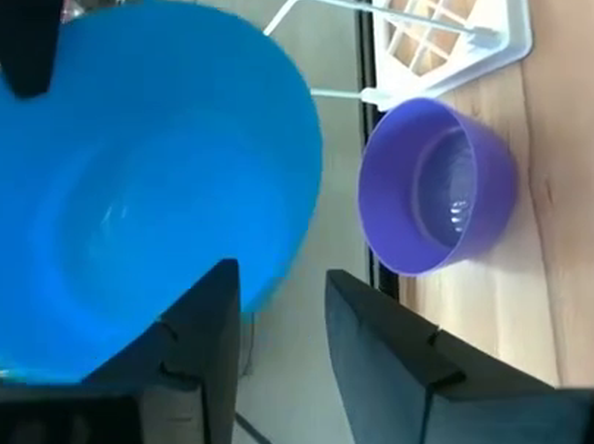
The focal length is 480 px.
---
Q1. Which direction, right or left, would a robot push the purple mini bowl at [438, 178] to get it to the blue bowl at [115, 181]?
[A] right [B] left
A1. B

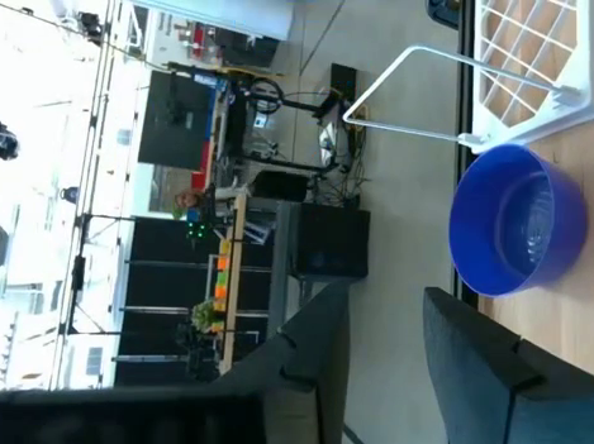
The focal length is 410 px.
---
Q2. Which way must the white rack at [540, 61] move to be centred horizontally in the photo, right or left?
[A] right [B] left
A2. B

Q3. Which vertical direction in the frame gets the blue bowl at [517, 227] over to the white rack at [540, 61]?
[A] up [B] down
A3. A

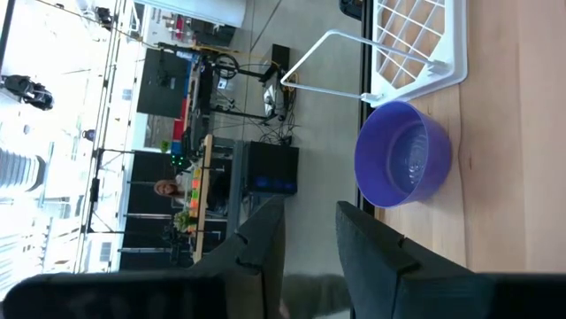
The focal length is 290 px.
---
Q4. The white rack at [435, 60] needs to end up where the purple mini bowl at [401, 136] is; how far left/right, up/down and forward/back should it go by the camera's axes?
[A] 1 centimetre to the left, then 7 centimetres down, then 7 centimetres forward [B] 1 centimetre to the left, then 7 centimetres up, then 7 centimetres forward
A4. A

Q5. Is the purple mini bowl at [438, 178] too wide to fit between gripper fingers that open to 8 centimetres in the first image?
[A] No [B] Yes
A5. B

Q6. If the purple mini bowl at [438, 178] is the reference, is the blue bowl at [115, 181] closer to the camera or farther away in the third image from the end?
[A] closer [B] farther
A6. A

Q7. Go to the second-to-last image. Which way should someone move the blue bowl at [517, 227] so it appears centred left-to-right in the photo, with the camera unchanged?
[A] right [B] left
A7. B

